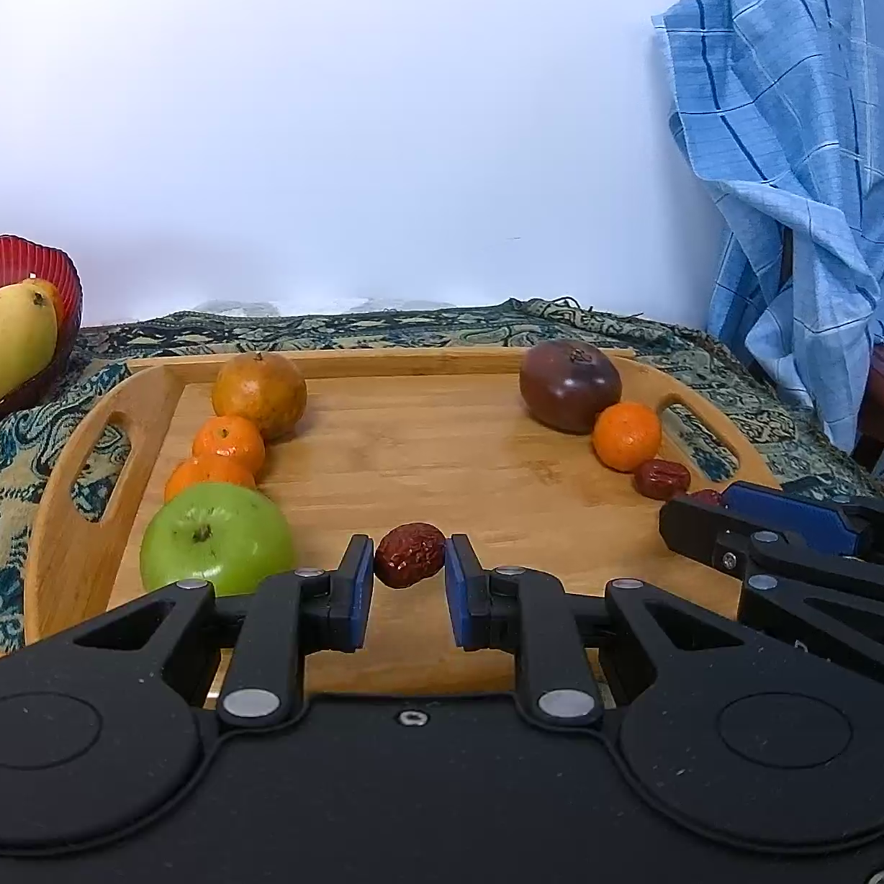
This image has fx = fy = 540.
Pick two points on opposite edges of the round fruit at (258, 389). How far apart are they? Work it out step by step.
True span: about 5.2 cm
Edges: (220, 369), (302, 413)
Apparent span = sqrt((302 - 220)^2 + (413 - 369)^2) = 93 px
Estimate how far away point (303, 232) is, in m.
0.554
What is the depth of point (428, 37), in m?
0.466
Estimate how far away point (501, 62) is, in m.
0.492
